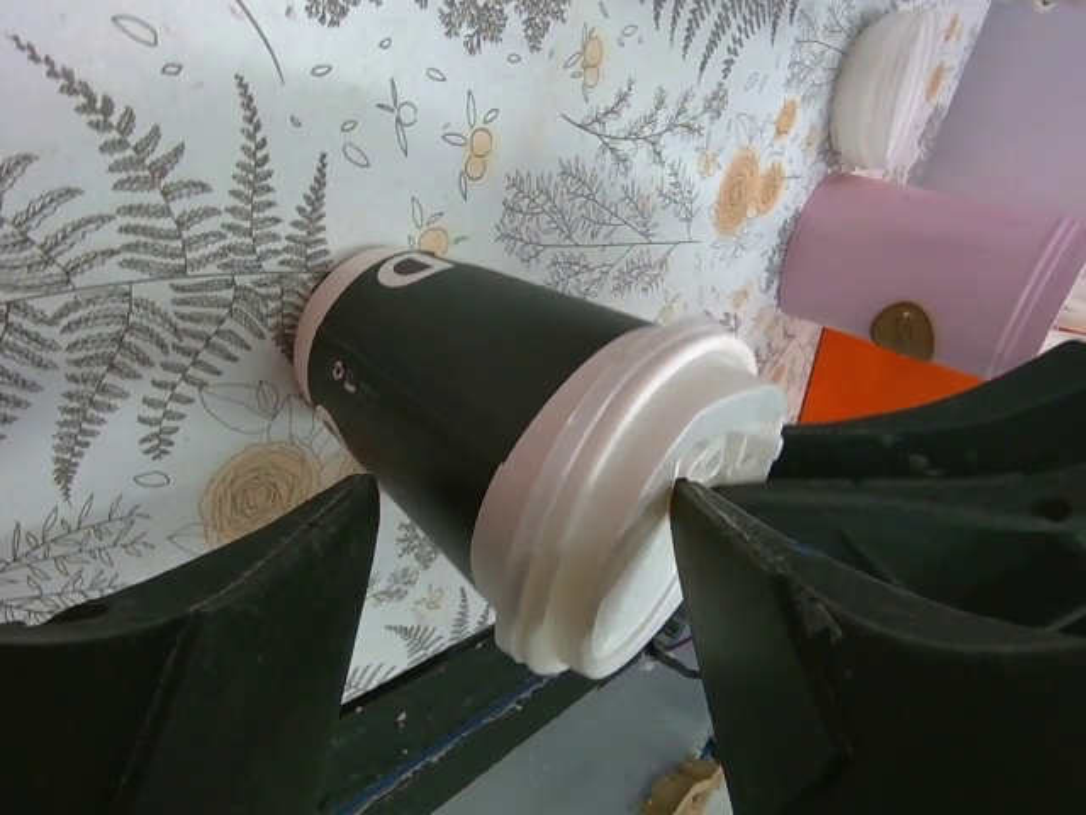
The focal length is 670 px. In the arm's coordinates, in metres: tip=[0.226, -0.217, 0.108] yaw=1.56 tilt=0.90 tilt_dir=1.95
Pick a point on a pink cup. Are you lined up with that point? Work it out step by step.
Pink cup: at (956, 284)
Going straight down, the gripper lands at: (523, 494)
Error right in the image ~ 0.355 m
Error up in the image ~ -0.050 m (measured parallel to the ground, though from here the point appears above the landing spot)
Image right, in the arm's axes = (cos(yaw), sin(yaw)) = (cos(1.56), sin(1.56)) = (0.011, 1.000)
Image up, in the arm's axes = (-sin(yaw), cos(yaw)) = (-1.000, 0.011)
Move = error right * image right + error up * image up = 0.355 * (0.011, 1.000) + (-0.050) * (-1.000, 0.011) = (0.054, 0.354) m
New position = tip + move = (0.226, -0.217) + (0.054, 0.354) = (0.280, 0.137) m
Length of the move = sqrt(0.054**2 + 0.354**2) = 0.358 m
Lined up (within 0.02 m)? 0.358 >= 0.02, so no
